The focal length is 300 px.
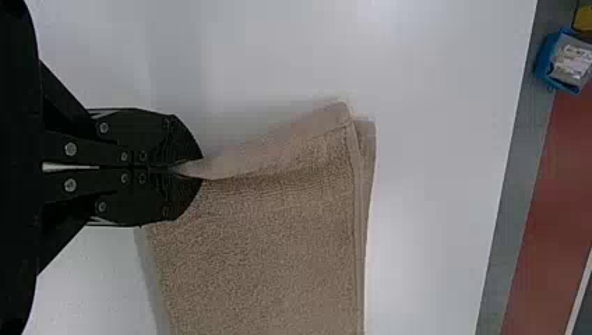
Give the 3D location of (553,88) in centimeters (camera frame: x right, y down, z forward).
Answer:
(127.9, -38.6, 148.6)

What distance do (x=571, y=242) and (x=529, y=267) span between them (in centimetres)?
37.8

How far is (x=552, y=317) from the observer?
6.645 ft

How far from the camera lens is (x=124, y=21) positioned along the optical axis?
0.380m

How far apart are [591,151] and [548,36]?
2.652 feet

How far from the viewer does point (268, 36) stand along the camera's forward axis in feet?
1.444

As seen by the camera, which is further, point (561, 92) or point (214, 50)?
point (561, 92)

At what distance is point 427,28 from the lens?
0.507 metres

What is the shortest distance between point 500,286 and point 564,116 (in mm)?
995

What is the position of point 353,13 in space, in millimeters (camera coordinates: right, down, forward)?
(89, -236, 464)

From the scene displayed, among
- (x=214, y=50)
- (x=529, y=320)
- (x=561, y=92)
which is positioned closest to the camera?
(x=214, y=50)

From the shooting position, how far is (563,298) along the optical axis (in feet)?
6.629

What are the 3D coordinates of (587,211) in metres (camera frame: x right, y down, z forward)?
(1.805, 0.281, 1.860)

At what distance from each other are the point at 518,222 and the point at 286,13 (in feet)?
5.901

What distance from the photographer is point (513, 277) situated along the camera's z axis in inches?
68.86

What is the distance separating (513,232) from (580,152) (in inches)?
23.85

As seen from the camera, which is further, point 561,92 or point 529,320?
point 529,320

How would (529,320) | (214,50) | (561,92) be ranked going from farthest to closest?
(529,320), (561,92), (214,50)

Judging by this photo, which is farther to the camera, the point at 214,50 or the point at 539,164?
the point at 539,164

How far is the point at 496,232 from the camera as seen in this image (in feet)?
5.202

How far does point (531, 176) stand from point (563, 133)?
29.2 centimetres

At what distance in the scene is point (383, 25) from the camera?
0.482m

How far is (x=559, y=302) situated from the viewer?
2014 millimetres
